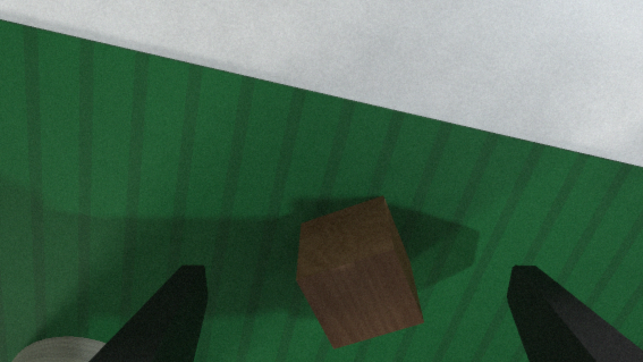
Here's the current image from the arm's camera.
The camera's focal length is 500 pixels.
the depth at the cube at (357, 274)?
Approximately 5.1 inches

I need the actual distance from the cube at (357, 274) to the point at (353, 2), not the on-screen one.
Approximately 2.7 inches

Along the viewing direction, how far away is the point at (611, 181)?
Approximately 5.7 inches

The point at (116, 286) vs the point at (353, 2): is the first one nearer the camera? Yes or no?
No

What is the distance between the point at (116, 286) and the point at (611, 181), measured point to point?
Approximately 6.3 inches

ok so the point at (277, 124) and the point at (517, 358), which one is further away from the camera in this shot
The point at (517, 358)

